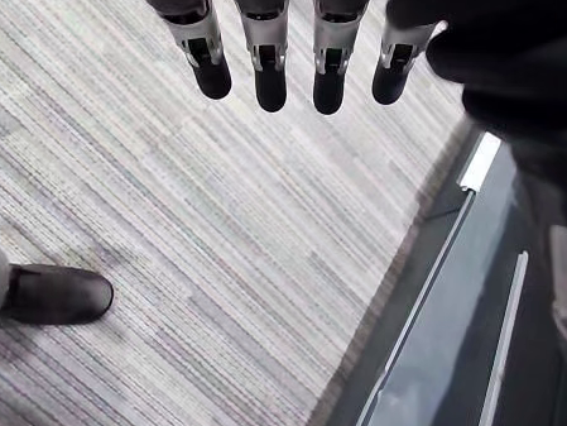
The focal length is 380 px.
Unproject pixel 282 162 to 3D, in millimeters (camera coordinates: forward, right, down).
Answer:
(677, 0, -89)

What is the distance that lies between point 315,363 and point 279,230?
8.43 inches

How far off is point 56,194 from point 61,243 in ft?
0.217

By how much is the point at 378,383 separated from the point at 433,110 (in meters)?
0.660

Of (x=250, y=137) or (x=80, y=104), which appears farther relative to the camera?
(x=250, y=137)

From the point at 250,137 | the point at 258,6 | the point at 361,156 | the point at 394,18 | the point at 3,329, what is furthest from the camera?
the point at 361,156

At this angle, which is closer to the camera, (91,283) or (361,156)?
(91,283)

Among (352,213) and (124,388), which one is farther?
(352,213)

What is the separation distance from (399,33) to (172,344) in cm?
51.3

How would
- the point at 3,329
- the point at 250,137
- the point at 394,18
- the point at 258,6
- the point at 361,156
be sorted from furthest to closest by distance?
the point at 361,156
the point at 250,137
the point at 3,329
the point at 258,6
the point at 394,18

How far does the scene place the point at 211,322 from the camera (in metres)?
0.566

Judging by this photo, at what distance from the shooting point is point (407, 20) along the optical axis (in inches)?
2.69

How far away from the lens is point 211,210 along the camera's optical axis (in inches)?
23.84

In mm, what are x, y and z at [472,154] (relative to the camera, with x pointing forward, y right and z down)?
(724, 373, -114)

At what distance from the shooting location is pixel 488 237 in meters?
0.657

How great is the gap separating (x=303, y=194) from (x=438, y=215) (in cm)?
27.6

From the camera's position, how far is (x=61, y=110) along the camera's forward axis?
0.561 m

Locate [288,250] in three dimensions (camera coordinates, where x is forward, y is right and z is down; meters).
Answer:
(0.638, 0.011, 0.062)

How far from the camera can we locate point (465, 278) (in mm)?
608

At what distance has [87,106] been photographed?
0.576 meters

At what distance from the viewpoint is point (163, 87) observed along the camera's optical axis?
0.625 meters

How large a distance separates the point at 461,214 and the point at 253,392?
0.439 meters

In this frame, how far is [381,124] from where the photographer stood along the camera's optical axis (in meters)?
0.810
